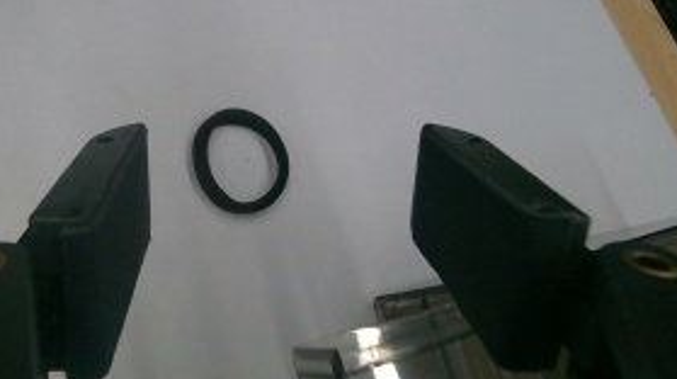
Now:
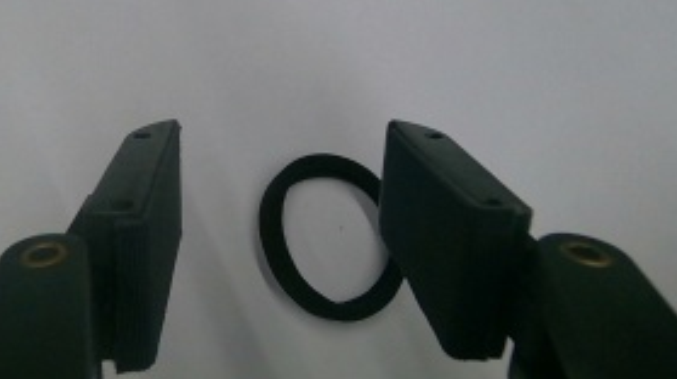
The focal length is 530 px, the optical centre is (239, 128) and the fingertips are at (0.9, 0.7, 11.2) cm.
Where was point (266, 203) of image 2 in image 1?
[197, 139]
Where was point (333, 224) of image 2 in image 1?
[242, 156]
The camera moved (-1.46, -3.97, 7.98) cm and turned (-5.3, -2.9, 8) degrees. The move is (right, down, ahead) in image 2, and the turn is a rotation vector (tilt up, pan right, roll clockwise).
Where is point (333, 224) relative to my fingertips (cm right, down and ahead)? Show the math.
Same point in image 1: (242, 156)
Lens distortion: small
With the camera's turn undone = (242, 156) rotated by (5.3, 2.9, -8) degrees = (269, 105)
Disparity in y = 105 − 224 = -119 px
Pixels from centre = 105 − 128 = -23 px
Depth = (focal length × move down − pixels from centre × move ahead) / disparity = (530 × (-3.97) − (-23) × 7.98) / (-119) = (-2104.1 − (-183.54)) / (-119) = -1920.56 / (-119) = 16.1 cm
Right of the camera = (x − centre x) × depth / focal length = (333 − 239) × 16.1 / 530 = 2.9 cm
Down from the camera = (y − centre y) × depth / focal length = (224 − 128) × 16.1 / 530 = 2.9 cm
From the fingertips = (right, down, depth) − fingertips = (2.9, 2.9, 16.1) − (0.9, 0.7, 11.2) = (2.0, 2.2, 4.9) cm
Would the fingertips close on that exact spot? no
